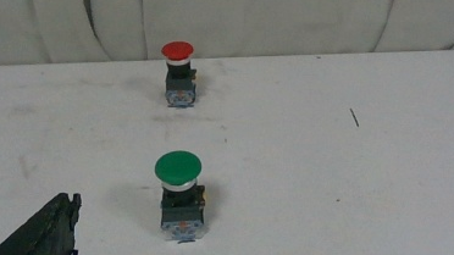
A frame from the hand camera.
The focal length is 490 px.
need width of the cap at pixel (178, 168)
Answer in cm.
Approx. 3.7 centimetres.
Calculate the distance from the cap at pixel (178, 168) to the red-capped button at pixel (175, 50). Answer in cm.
Approx. 21.6 centimetres.
